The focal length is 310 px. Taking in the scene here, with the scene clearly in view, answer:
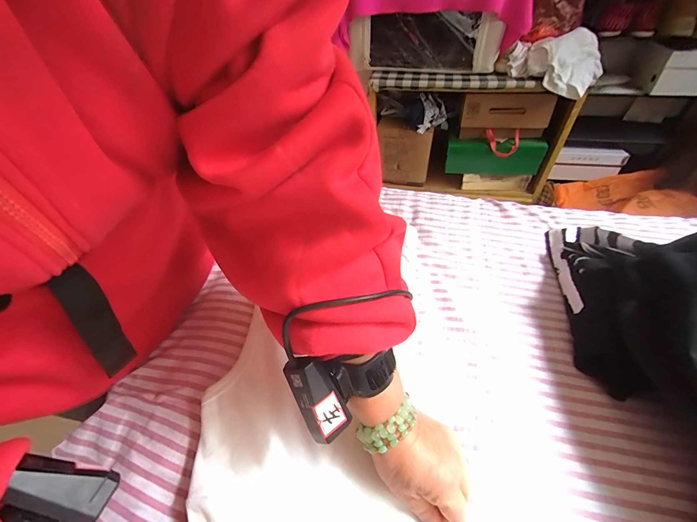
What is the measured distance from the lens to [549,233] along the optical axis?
1.792 ft

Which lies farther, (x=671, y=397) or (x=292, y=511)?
(x=671, y=397)

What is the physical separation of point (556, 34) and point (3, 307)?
4.478 feet

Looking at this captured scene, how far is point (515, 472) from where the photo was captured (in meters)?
0.323

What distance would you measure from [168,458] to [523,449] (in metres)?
0.390

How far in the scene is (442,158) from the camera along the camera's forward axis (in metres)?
1.228

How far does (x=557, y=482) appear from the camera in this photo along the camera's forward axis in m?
0.317

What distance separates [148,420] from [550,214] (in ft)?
2.341

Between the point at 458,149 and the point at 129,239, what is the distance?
1176mm

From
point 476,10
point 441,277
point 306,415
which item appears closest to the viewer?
point 306,415

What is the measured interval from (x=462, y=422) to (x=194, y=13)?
42.2cm

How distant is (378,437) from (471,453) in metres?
0.131

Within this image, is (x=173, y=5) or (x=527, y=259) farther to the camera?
(x=527, y=259)

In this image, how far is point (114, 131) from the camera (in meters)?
0.175

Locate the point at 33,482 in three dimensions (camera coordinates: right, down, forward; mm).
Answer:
(-215, 151, 209)

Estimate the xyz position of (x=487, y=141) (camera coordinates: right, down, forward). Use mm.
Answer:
(523, -449, 1148)

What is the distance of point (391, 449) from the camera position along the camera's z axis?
0.905ft

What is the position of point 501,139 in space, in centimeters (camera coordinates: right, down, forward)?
(56.8, -45.2, 113.2)

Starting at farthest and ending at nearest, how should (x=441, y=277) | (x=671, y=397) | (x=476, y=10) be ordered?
(x=476, y=10), (x=441, y=277), (x=671, y=397)

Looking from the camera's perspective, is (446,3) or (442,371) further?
(446,3)

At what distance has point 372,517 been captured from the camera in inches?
11.33

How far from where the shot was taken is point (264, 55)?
15.9cm

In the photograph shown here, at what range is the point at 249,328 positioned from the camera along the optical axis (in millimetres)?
423
